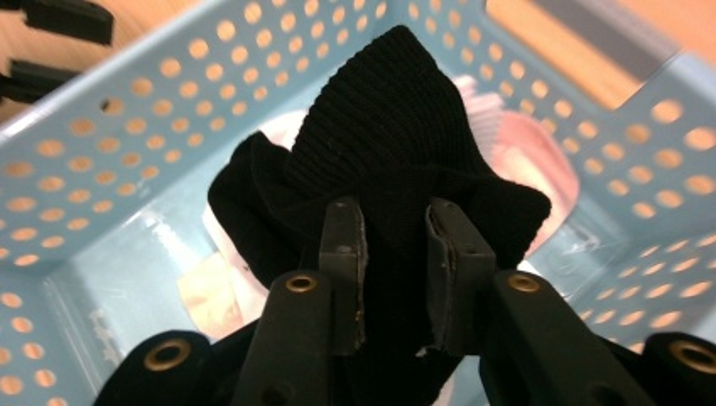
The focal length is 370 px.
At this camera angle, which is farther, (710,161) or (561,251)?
(561,251)

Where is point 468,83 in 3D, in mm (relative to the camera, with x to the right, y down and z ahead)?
(66, -71, 218)

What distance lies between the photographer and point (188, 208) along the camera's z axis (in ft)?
0.703

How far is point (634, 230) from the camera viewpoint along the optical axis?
0.605 ft

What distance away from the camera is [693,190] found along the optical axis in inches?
5.85

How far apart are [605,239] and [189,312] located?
22.3cm

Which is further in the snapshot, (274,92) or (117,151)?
(274,92)

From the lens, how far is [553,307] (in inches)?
2.43

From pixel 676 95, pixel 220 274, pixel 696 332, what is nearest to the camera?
pixel 696 332

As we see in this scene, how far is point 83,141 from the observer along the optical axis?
161 mm

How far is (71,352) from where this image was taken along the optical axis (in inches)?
7.50

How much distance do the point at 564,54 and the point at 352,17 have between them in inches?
4.55

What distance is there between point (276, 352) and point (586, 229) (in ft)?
0.642

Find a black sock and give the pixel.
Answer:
[397,144]

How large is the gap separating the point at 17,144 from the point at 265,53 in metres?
0.113

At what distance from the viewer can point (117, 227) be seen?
212 mm

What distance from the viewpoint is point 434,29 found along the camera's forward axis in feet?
0.707

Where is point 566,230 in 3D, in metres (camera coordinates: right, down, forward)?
(0.112, 0.015, 0.195)
